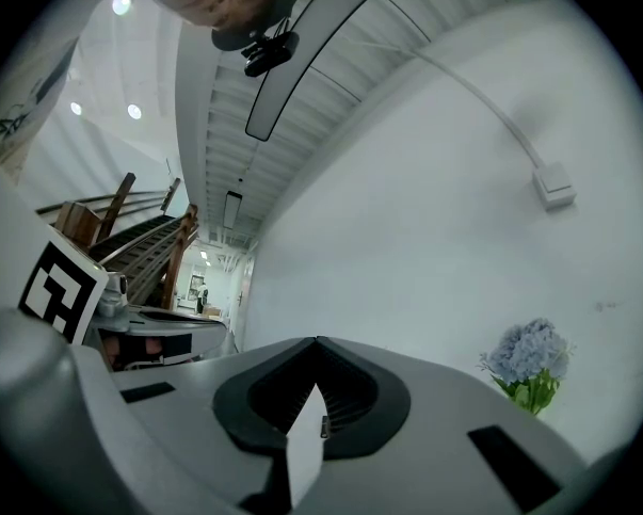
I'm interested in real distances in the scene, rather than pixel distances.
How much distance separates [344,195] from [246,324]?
233.1 centimetres

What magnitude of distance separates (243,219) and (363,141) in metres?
2.84

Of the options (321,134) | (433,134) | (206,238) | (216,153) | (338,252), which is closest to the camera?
(433,134)

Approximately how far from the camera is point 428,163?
46.0 cm

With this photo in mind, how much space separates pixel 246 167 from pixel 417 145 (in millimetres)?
1888

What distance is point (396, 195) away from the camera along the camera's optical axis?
561 millimetres

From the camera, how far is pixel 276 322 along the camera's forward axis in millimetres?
1262

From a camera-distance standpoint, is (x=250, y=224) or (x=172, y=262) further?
(x=250, y=224)

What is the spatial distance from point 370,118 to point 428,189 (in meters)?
0.71

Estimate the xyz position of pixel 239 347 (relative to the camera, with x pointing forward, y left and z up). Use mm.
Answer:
(2465, 1464, -1612)

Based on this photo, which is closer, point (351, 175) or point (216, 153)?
point (351, 175)

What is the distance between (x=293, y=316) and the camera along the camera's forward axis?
1.03 meters

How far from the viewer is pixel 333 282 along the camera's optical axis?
0.77 meters

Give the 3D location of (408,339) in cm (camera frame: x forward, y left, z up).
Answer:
(40.5, -25.4, -23.6)

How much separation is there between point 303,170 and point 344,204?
1.08 metres

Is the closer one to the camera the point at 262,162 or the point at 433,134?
the point at 433,134

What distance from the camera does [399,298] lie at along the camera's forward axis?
0.47m

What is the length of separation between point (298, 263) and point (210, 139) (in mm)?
1658

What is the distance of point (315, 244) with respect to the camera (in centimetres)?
100.7

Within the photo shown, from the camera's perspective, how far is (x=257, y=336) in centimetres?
166.2

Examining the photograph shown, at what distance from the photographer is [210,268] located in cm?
467.6

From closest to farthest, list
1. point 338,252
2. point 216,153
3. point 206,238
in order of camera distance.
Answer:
point 338,252 → point 216,153 → point 206,238

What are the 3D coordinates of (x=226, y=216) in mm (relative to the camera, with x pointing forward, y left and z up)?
(2284, 1501, 648)
